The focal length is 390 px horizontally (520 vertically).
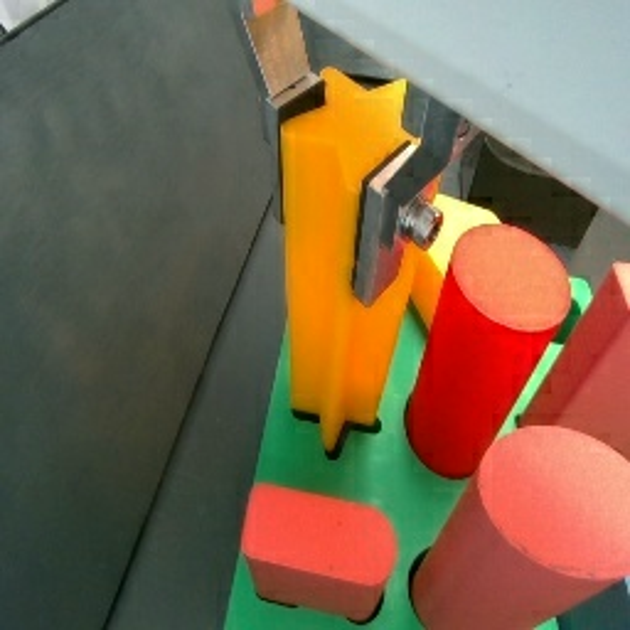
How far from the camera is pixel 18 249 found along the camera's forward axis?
23.4cm

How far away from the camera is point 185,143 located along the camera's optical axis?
0.351m

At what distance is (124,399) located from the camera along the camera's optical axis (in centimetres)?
26.3

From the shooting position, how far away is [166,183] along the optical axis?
326mm

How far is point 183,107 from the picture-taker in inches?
14.13

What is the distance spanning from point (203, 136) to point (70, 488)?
25.4 centimetres

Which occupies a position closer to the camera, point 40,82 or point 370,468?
point 370,468

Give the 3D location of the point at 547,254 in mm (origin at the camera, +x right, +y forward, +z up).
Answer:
(106, 169, 21)

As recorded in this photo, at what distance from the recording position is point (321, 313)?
0.577 ft

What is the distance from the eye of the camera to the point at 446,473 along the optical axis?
0.723ft

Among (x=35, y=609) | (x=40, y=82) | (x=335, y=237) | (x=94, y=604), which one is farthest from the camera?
(x=40, y=82)

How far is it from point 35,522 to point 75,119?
0.207 metres

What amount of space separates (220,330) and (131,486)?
0.400 feet

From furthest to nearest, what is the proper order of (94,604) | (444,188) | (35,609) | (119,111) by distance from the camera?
(444,188)
(119,111)
(94,604)
(35,609)

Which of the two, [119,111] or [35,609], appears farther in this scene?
[119,111]

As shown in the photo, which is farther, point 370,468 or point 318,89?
point 370,468

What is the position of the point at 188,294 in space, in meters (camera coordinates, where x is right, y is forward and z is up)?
(-0.099, 0.320, 0.015)

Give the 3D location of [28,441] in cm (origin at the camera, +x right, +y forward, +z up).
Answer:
(-15.9, 21.7, -5.3)

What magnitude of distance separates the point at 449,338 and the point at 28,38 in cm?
31.6

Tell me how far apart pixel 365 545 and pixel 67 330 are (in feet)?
0.683

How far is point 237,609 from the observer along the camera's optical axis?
0.190 metres

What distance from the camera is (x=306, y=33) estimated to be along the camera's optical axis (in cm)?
56.3

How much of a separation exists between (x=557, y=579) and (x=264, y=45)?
0.484 ft
